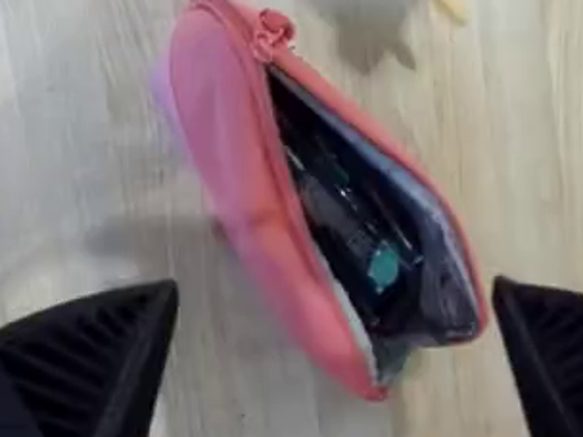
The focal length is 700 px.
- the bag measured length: 22.3cm
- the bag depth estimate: 39.8cm
